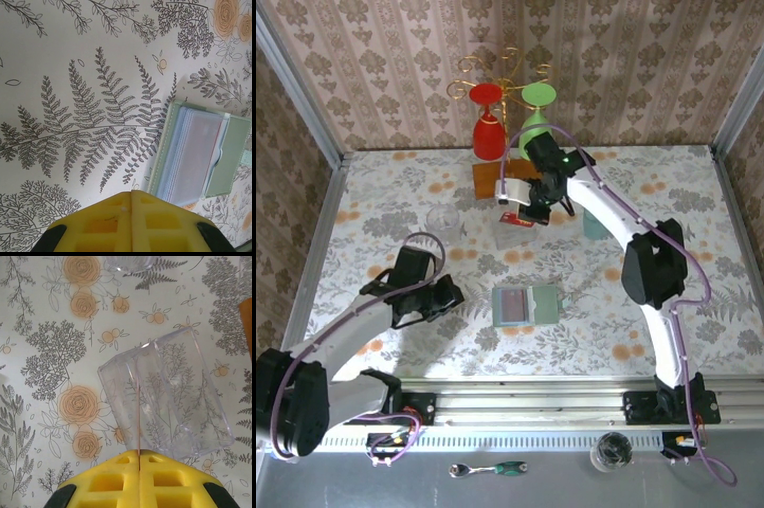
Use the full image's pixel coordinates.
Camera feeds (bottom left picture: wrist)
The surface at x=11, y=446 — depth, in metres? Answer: About 0.206 metres
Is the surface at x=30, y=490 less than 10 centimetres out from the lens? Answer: No
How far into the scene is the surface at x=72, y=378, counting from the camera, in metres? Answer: About 0.215 metres
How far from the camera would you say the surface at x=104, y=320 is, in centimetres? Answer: About 22.2 centimetres
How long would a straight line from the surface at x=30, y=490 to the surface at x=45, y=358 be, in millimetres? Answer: About 131 millimetres
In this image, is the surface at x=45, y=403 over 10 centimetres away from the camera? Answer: Yes
